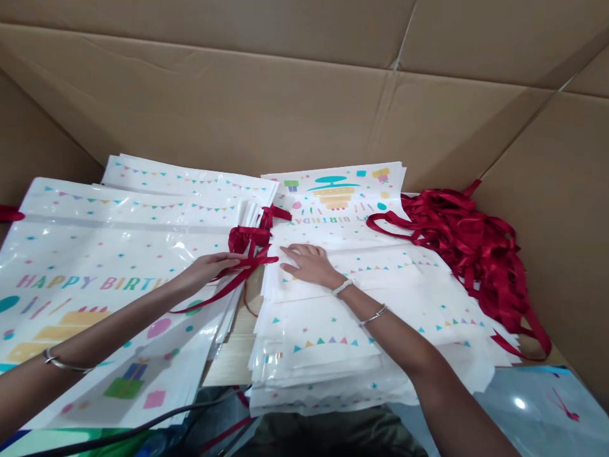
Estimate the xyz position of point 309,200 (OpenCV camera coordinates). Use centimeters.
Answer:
(1.8, -11.8, 64.7)

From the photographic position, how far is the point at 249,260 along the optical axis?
0.472m

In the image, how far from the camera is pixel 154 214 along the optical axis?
20.88 inches

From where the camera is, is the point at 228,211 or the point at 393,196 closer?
the point at 228,211

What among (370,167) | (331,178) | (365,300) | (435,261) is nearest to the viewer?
(365,300)

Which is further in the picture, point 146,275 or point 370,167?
point 370,167

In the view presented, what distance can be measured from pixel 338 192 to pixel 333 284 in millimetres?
397

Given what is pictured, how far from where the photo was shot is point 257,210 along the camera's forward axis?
528 mm

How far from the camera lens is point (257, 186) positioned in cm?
55.9

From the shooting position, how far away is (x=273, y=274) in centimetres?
43.2

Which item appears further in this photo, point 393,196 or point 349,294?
point 393,196

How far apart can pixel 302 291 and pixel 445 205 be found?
1.715ft

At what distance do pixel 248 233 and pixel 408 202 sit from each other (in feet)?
1.612

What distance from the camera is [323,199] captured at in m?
0.642

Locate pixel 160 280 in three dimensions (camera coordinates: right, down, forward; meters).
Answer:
(-0.288, 0.140, 0.462)

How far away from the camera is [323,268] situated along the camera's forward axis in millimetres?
396

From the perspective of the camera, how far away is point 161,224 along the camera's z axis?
0.518 metres

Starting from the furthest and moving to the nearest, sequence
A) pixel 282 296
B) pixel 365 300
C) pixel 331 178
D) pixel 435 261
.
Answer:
pixel 331 178, pixel 435 261, pixel 282 296, pixel 365 300

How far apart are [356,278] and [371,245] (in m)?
0.130

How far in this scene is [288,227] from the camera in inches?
22.10

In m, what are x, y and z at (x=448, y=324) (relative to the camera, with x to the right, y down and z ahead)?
(0.272, 0.243, 0.333)

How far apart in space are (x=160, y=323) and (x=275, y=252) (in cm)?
25.3

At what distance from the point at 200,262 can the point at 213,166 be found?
0.389 m
